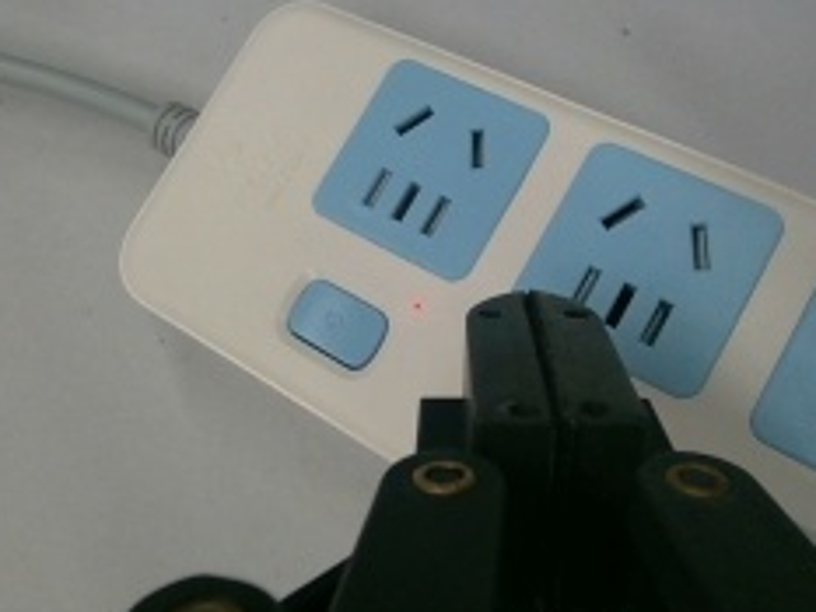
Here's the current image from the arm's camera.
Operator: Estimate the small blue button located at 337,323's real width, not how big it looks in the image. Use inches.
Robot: 0.4 in.
